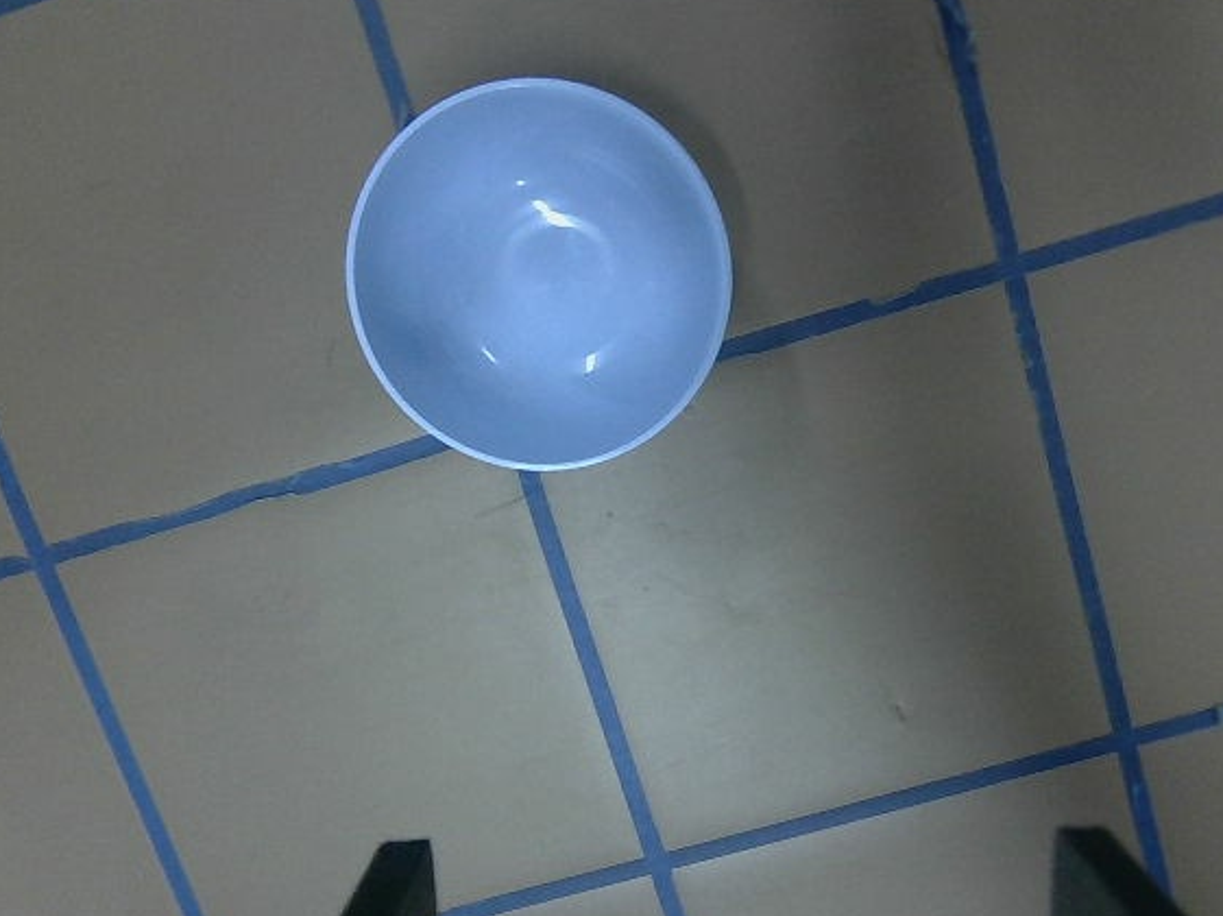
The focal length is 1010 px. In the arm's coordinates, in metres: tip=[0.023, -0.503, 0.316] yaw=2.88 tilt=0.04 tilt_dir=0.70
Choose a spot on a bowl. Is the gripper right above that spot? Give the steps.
Bowl: pixel (537, 245)
Where the gripper would land: (702, 518)
Offset right in the image ≈ -0.072 m
Offset up in the image ≈ 0.128 m
Image right, in the arm's axes = (cos(yaw), sin(yaw)) = (cos(2.88), sin(2.88)) = (-0.966, 0.259)
Image up, in the arm's axes = (-sin(yaw), cos(yaw)) = (-0.259, -0.966)
Move = offset right * image right + offset up * image up = -0.072 * (-0.966, 0.259) + 0.128 * (-0.259, -0.966) = (0.036, -0.142) m
New position = tip + move = (0.023, -0.503) + (0.036, -0.142) = (0.059, -0.645) m
Length of the move = sqrt(0.036^2 + (-0.142)^2) = 0.146 m
Lined up (within 0.02 m)? 0.146 >= 0.02, so no
